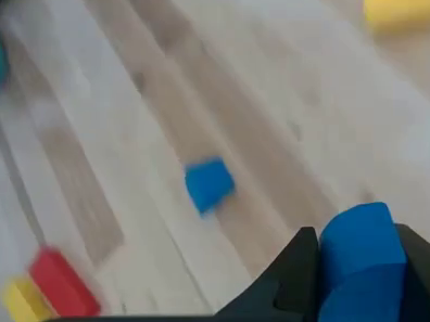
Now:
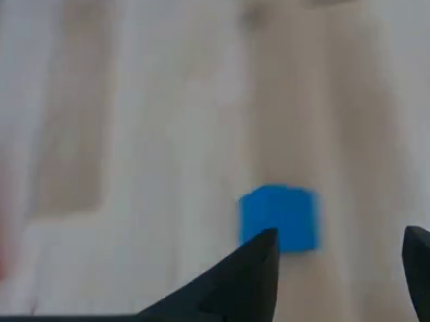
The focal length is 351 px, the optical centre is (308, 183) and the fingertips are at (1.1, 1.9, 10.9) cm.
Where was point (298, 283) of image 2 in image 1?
[235, 217]
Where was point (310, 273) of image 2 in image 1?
[240, 209]
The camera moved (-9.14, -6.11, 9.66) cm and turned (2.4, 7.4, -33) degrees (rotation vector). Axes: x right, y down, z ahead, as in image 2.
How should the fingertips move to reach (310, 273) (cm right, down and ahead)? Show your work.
In image 1: (240, 209)
Lens distortion: small
Corrected for the turn = (240, 209) rotated by (-2.4, -7.4, 33) degrees = (186, 168)
Parallax in x = 186 - 310 = -124 px
Pixels from centre = 186 - 308 = -122 px
Depth = (focal length × move right - pixels from centre × move ahead) / parallax = (351 × (-9.14) - (-122) × 9.66) / (-124) = (-3208.14 - (-1178.52)) / (-124) = -2029.62 / (-124) = 16.4 cm
Right of the camera = (x - centre x) × depth / focal length = (310 - 308) × 16.4 / 351 = 0.1 cm
Down from the camera = (y - centre y) × depth / focal length = (273 - 183) × 16.4 / 351 = 4.2 cm
From the fingertips = (right, down, depth) - fingertips = (0.1, 4.2, 16.4) - (1.1, 1.9, 10.9) = (-1.0, 2.3, 5.5) cm
Between the fingers? no
